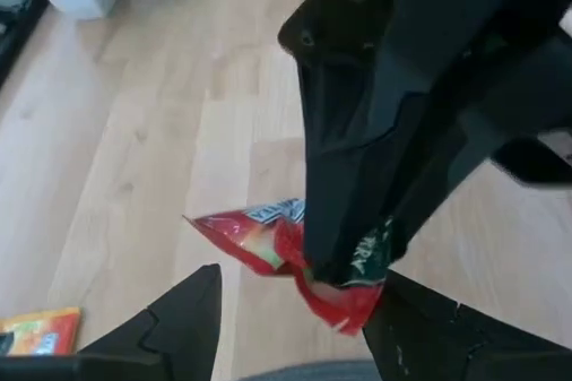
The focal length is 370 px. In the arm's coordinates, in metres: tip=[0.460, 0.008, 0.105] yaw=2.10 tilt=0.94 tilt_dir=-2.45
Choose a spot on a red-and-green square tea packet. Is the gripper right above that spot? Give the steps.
Red-and-green square tea packet: at (276, 244)
Going straight down, the gripper lands at: (285, 270)
Gap right in the picture: about -0.001 m
Gap up in the picture: about 0.005 m
Picture right, in the arm's axes = (cos(yaw), sin(yaw)) = (cos(2.10), sin(2.10)) = (-0.505, 0.863)
Picture up, in the arm's axes = (-sin(yaw), cos(yaw)) = (-0.863, -0.505)
Move = gap right * picture right + gap up * picture up = -0.001 * (-0.505, 0.863) + 0.005 * (-0.863, -0.505) = (-0.004, -0.003) m
New position = tip + move = (0.460, 0.008) + (-0.004, -0.003) = (0.456, 0.005) m
Length of the move = sqrt((-0.004)^2 + (-0.003)^2) = 0.005 m
Lined up (within 0.02 m)? 0.005 < 0.02, so yes
